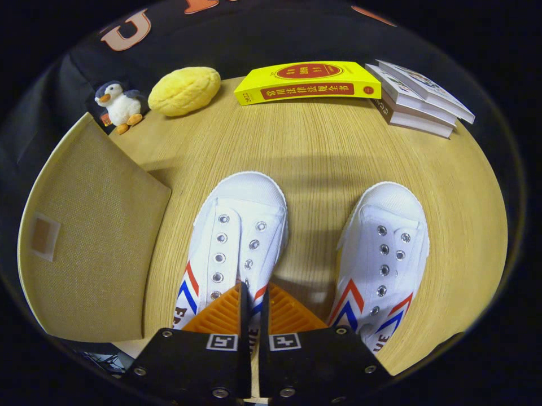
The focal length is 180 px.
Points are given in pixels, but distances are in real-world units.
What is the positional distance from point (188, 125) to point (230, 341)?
0.40 metres

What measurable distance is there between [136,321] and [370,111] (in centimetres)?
49.8

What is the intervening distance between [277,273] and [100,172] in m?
0.20

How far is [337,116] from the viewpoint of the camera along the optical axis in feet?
0.84

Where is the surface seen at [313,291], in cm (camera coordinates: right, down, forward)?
(3.9, 9.0, 14.6)

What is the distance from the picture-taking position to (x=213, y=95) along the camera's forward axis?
1.094 ft

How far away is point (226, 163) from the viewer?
241mm

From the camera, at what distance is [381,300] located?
9.6cm

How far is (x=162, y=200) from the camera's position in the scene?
0.20m

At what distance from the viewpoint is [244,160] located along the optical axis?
0.777ft

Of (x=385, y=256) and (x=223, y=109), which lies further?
(x=223, y=109)

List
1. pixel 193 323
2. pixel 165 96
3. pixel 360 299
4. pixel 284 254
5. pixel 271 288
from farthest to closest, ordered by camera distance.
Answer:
pixel 165 96
pixel 284 254
pixel 271 288
pixel 360 299
pixel 193 323

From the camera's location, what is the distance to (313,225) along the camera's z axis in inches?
6.97

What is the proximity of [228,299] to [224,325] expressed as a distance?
0.03 meters

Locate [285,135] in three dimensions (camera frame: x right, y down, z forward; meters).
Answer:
(0.022, -0.112, 0.249)

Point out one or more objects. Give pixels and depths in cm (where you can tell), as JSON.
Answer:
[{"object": "beige woven storage box", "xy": [95, 237]}, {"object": "yellow bun-shaped plush", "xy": [184, 90], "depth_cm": 27.1}, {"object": "small penguin plush", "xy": [122, 104], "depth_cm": 32.5}, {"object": "wooden table", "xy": [315, 152], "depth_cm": 22.3}, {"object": "thick yellow book", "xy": [308, 81], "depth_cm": 23.9}]

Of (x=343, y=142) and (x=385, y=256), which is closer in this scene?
(x=385, y=256)

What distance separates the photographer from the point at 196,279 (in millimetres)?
129
